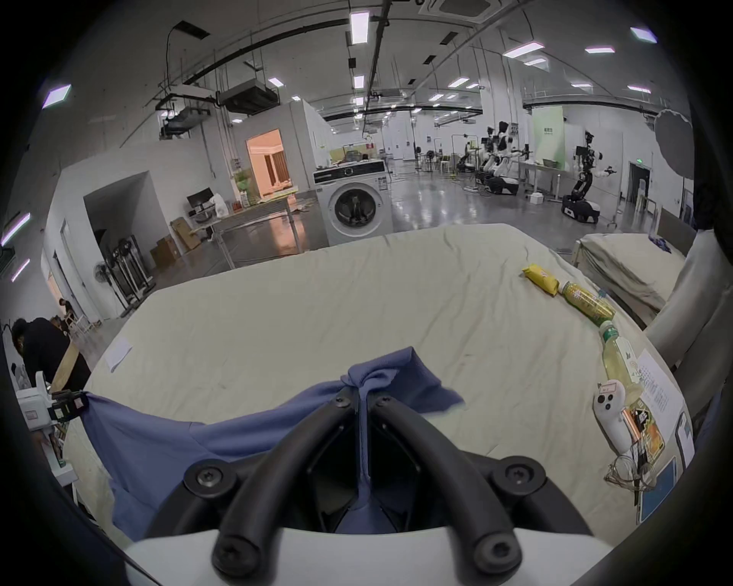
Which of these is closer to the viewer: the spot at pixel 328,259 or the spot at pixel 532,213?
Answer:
The spot at pixel 328,259.
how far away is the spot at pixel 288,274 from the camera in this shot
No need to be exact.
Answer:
28 inches.
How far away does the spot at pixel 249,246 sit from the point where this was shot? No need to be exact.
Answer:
129 inches.
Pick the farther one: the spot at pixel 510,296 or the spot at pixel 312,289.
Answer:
The spot at pixel 312,289.
